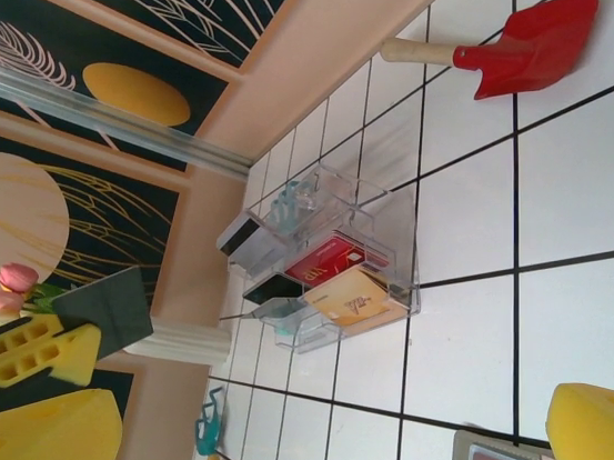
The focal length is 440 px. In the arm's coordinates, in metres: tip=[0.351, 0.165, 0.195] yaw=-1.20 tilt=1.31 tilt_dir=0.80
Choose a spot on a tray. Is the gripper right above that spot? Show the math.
Tray: at (334, 260)
Going straight down, the gripper lands: right of the image
Error right in the image ≈ -0.169 m
Error up in the image ≈ 0.171 m
Image right, in the arm's axes = (cos(yaw), sin(yaw)) = (cos(-1.20), sin(-1.20)) = (0.362, -0.932)
Image up, in the arm's axes = (-sin(yaw), cos(yaw)) = (0.932, 0.362)
Move = error right × image right + error up × image up = -0.169 × (0.362, -0.932) + 0.171 × (0.932, 0.362) = (0.098, 0.219) m
New position = tip + move = (0.351, 0.165) + (0.098, 0.219) = (0.449, 0.384) m
Length of the move = √(0.098² + 0.219²) = 0.240 m
Lined up (within 0.02 m)? 0.240 ≥ 0.02, so no
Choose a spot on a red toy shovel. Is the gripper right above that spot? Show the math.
Red toy shovel: at (529, 41)
Going straight down, the gripper lands: right of the image
Error right in the image ≈ 0.014 m, after correcting for the viewing angle (in raw pixels, the point is left of the landing spot)
Error up in the image ≈ 0.269 m
Image right, in the arm's axes = (cos(yaw), sin(yaw)) = (cos(-1.20), sin(-1.20)) = (0.362, -0.932)
Image up, in the arm's axes = (-sin(yaw), cos(yaw)) = (0.932, 0.362)
Move = error right × image right + error up × image up = 0.014 × (0.362, -0.932) + 0.269 × (0.932, 0.362) = (0.256, 0.084) m
New position = tip + move = (0.351, 0.165) + (0.256, 0.084) = (0.607, 0.249) m
Length of the move = √(0.256² + 0.084²) = 0.269 m
Lined up (within 0.02 m)? 0.269 ≥ 0.02, so no
